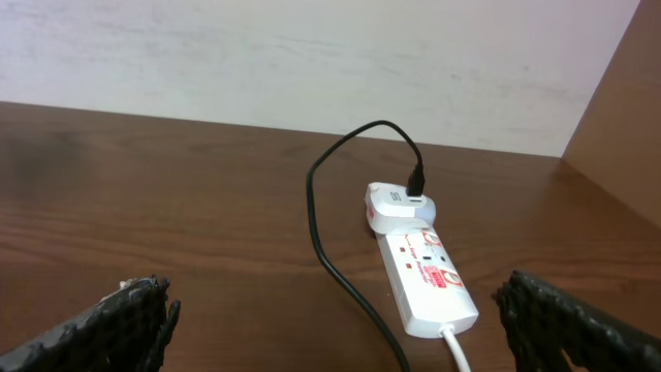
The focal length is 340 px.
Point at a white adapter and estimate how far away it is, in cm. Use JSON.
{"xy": [439, 313], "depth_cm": 26.7}
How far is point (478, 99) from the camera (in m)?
0.602
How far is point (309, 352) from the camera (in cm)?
24.9
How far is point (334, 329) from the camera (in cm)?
26.9
